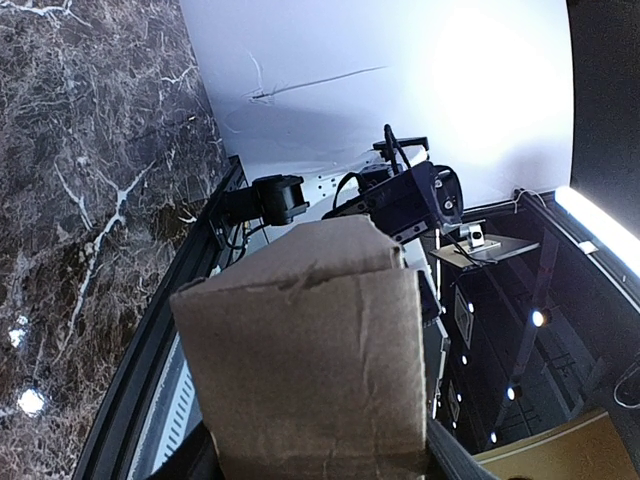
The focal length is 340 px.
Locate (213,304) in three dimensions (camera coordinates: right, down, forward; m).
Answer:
(-0.021, 0.013, 0.070)

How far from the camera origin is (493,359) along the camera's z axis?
414.7 cm

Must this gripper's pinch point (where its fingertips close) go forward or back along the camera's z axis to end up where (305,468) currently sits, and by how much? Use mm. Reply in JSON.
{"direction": "back", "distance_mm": 21}

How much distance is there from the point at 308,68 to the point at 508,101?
1.666 ft

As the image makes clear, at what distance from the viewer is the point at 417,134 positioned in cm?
77.6

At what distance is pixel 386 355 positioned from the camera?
0.067 m

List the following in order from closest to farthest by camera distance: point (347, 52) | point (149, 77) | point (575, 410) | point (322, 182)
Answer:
1. point (149, 77)
2. point (322, 182)
3. point (347, 52)
4. point (575, 410)

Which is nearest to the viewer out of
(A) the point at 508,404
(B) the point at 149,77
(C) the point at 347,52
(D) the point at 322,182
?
(B) the point at 149,77

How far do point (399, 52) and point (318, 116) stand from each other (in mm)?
243

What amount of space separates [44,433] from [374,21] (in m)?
0.851

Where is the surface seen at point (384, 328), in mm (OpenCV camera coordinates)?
(15, 18, 67)

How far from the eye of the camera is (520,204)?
838mm

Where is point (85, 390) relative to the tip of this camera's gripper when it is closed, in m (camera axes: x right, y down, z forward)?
(-0.185, 0.066, 0.125)

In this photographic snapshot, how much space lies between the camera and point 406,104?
29.17 inches

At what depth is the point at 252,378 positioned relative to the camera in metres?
0.070

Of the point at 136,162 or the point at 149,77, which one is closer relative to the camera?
the point at 136,162

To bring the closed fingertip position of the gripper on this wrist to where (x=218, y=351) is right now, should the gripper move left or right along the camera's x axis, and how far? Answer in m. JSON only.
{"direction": "left", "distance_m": 0.023}

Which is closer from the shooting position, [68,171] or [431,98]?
[68,171]

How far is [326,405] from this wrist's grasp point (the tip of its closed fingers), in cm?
2.9

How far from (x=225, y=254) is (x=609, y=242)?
749 mm

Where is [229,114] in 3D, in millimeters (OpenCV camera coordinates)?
(-192, -297, 751)

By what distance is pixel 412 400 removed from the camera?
0.222 ft

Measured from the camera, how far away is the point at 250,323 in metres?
0.069

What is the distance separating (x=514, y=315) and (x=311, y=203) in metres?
4.108

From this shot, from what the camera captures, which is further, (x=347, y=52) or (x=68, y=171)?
(x=347, y=52)

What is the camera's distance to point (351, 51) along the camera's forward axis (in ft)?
2.237

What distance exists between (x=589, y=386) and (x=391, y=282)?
4.098 meters
